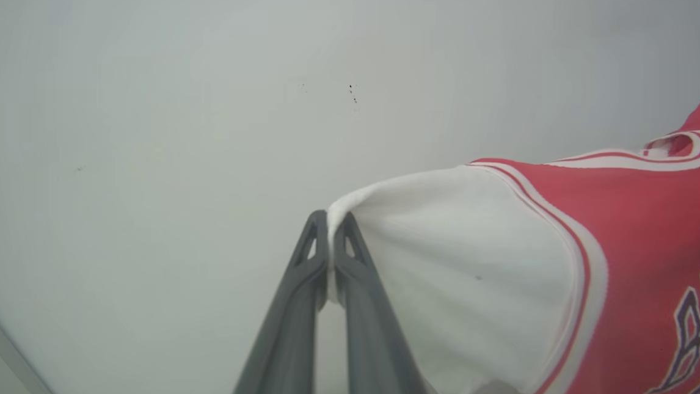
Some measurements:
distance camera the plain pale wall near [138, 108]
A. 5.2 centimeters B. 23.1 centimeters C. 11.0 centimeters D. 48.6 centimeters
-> D
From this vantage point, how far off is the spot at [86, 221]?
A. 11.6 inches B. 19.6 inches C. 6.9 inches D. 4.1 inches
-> B
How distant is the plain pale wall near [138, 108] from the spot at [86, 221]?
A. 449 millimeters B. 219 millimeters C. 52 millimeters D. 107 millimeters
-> B
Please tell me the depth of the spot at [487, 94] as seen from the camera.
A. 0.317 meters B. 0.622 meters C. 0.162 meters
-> B
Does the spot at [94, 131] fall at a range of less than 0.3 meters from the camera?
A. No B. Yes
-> A
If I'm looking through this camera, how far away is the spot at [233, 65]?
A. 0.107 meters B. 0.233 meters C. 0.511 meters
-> C
